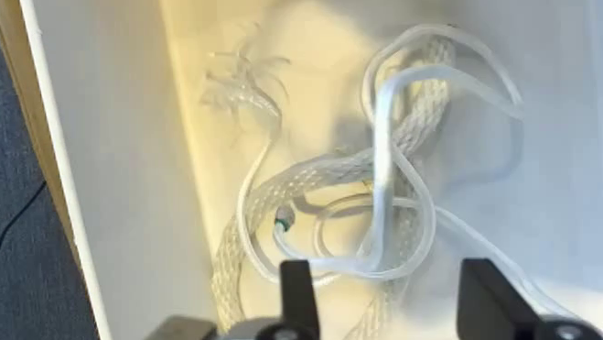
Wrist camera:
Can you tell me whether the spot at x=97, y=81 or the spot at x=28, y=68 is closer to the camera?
the spot at x=97, y=81
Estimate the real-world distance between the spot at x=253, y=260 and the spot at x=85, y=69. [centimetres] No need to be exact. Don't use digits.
eighteen centimetres
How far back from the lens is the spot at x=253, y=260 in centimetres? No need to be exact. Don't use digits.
forty-seven centimetres
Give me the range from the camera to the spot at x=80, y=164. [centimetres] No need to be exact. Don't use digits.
thirty-four centimetres
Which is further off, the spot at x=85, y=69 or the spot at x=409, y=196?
the spot at x=409, y=196
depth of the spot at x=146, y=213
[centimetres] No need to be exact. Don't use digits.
forty centimetres
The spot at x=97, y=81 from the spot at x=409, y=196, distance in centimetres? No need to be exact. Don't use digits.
twenty-one centimetres
